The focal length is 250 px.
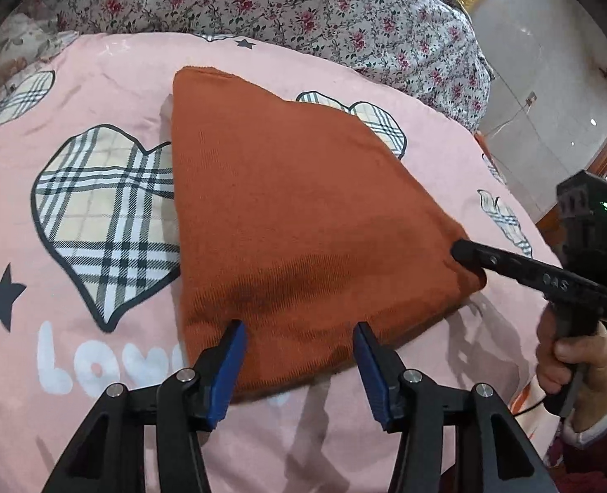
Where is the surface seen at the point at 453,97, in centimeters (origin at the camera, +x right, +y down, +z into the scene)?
(49.3, -49.9, 62.5)

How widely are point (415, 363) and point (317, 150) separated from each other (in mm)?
191

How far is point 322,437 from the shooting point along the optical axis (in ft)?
0.364

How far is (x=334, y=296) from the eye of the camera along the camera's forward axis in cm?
14.3

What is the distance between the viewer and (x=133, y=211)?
0.486 feet

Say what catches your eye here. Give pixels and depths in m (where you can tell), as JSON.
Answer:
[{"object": "rust-orange knit garment", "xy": [304, 214], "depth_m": 0.156}, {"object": "floral quilt", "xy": [346, 21]}, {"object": "tiled floor", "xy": [552, 67]}, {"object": "pink bedspread", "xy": [64, 421]}]

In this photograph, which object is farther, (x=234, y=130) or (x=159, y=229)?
(x=234, y=130)

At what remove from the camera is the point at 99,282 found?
11.1cm

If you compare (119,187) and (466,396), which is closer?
(466,396)

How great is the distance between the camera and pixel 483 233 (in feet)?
1.055

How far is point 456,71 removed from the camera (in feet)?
1.820

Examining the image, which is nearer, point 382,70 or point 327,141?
point 327,141

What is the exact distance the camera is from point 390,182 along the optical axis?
9.02 inches

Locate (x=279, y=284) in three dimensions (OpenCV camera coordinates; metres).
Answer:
(-0.012, 0.019, 0.128)

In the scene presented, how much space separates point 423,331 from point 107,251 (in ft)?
0.765

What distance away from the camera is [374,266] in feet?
0.531

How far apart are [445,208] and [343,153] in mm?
180

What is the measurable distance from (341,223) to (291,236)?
40mm
